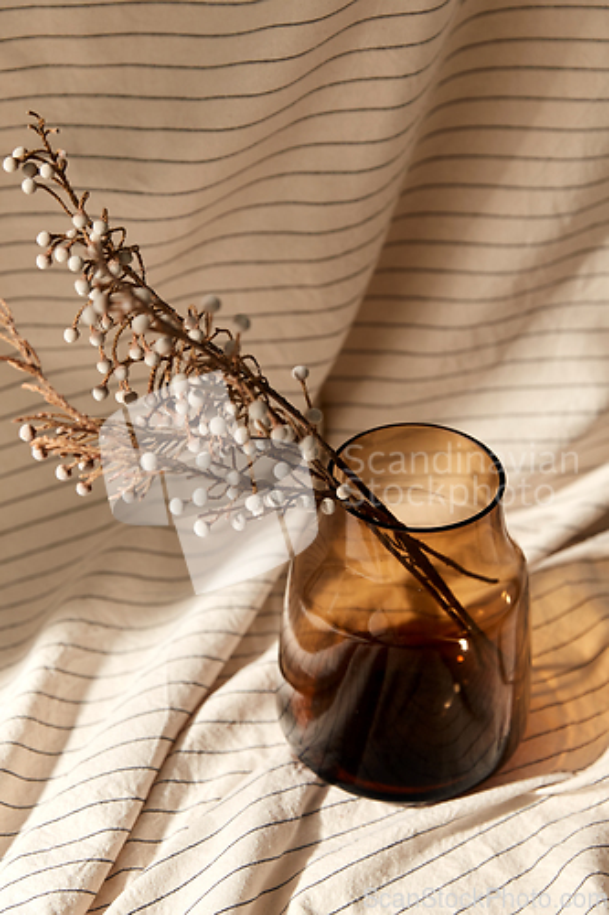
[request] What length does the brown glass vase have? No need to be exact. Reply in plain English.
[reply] I make the brown glass vase about 19 cm.
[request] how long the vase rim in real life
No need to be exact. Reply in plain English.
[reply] Best guess, 9 cm.
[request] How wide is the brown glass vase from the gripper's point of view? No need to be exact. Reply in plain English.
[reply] Close to 12 cm.
